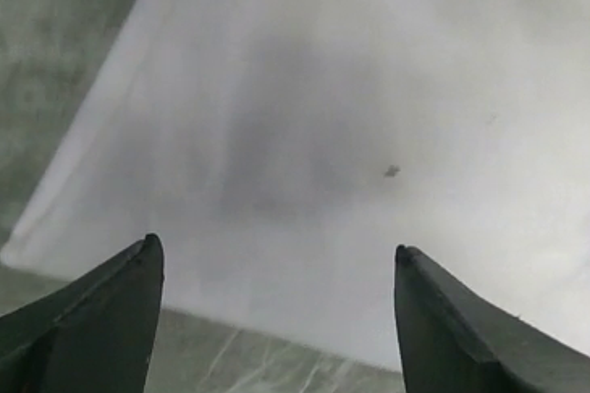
Q: lateral offset of the white cloth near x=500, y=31 from the end effector's fingertips. Reply in plain English.
The sideways correction needed to align the end effector with the white cloth is 6.0 cm to the right.
What is the projected distance from the fingertips to the white cloth along the approach direction? Reply in plain English.
Measured along the approach axis, the fingertips are short of the white cloth by 6.1 cm.
